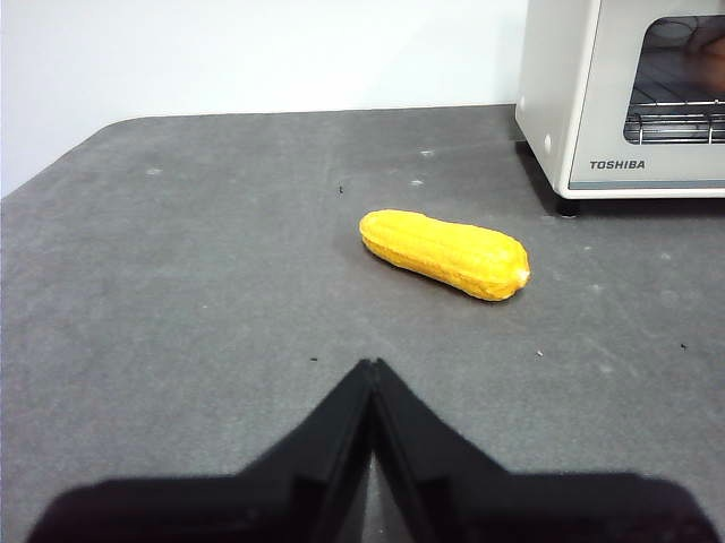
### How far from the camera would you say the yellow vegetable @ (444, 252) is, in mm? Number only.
343

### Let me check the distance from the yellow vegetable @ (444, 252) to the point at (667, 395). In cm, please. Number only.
15.0

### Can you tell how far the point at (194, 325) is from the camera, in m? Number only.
0.345

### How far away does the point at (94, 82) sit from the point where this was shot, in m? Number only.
0.731

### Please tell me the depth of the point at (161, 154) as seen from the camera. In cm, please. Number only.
62.8

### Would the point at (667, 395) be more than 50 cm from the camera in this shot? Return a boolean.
false

